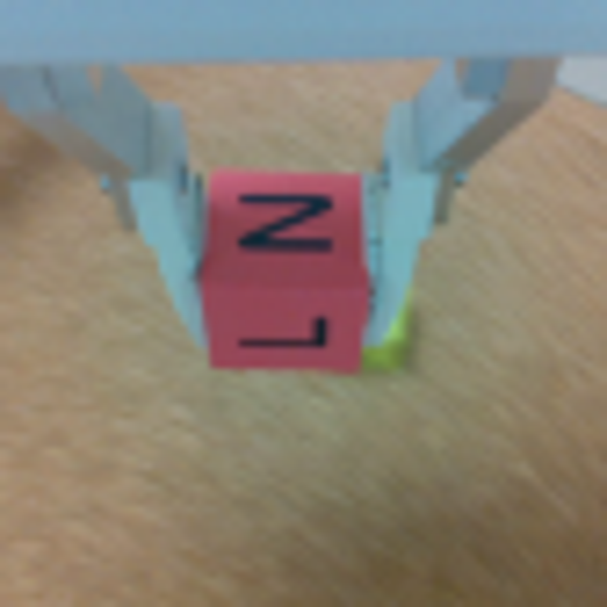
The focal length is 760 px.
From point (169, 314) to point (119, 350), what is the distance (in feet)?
0.10

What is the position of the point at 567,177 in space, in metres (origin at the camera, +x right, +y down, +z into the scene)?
(0.128, -0.064, 0.382)

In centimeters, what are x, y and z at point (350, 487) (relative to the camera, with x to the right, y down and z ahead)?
(1.7, 7.7, 32.1)

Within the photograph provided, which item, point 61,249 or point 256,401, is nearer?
point 256,401

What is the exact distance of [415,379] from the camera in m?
0.34

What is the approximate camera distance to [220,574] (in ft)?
1.01

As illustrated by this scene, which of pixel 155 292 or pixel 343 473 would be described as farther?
pixel 155 292

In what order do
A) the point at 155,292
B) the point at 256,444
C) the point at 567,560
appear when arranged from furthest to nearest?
the point at 155,292 → the point at 256,444 → the point at 567,560

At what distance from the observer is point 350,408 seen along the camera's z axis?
0.34 metres

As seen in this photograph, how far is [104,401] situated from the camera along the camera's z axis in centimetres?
35.0

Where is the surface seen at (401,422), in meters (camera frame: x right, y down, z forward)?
(0.039, 0.052, 0.332)

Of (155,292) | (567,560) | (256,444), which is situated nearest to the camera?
(567,560)

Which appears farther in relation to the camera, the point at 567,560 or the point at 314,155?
the point at 314,155

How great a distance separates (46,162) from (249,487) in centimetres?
21.7

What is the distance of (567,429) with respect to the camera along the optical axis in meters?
0.32

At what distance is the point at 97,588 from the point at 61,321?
128 millimetres

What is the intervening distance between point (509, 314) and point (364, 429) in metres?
0.09

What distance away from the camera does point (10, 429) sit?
0.35 metres

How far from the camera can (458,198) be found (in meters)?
0.38

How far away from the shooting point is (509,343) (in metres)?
0.34

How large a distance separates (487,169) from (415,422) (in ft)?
0.46

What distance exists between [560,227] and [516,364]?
0.08 meters

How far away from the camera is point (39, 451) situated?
0.34 metres
